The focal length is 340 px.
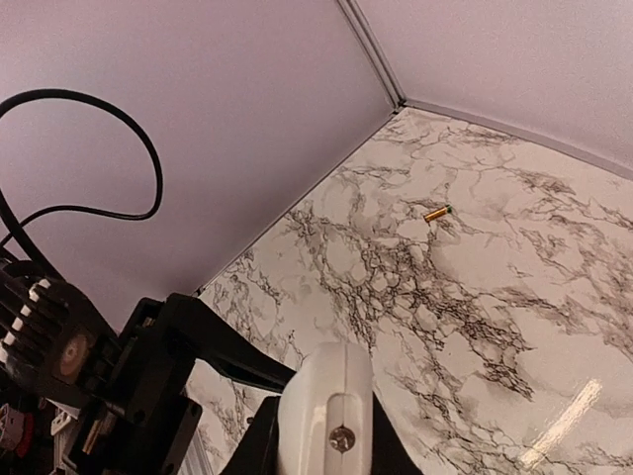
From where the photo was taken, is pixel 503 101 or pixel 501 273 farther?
pixel 503 101

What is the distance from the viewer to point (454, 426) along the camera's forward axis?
0.964ft

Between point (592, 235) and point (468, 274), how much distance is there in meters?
0.175

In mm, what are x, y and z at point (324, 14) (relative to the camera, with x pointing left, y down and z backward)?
(-34, -471, -624)

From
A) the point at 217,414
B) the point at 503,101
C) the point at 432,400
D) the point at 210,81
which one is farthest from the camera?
the point at 210,81

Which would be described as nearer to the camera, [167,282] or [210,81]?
[210,81]

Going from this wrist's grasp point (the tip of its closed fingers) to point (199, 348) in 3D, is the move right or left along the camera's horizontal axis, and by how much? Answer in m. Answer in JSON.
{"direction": "left", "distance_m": 0.057}

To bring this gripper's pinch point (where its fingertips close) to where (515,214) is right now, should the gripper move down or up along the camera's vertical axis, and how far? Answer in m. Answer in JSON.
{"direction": "up", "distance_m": 0.079}

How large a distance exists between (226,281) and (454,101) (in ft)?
1.935

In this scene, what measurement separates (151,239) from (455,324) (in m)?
0.591

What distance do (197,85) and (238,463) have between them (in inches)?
25.42

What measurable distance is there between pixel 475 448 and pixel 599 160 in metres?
0.425

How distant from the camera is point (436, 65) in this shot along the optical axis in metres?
0.577

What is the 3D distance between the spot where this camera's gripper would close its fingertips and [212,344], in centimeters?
7.3

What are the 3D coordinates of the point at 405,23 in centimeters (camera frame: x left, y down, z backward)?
(-18.5, -40.6, -55.1)

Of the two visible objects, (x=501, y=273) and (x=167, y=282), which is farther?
(x=167, y=282)

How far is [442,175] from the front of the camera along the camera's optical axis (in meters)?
0.522

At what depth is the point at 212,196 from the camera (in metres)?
0.687

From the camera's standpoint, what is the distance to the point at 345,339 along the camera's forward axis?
0.437 metres

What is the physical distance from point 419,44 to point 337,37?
0.622ft

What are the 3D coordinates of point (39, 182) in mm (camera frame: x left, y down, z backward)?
(518, -101, -508)

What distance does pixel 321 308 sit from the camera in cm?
49.1

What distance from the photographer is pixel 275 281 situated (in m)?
0.583

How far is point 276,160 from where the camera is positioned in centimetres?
72.2

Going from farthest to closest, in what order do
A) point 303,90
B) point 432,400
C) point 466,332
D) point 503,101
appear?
1. point 303,90
2. point 503,101
3. point 466,332
4. point 432,400

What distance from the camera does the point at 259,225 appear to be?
2.466 feet

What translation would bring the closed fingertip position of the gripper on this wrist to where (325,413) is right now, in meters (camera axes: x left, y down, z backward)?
(-0.001, -0.016, 0.032)
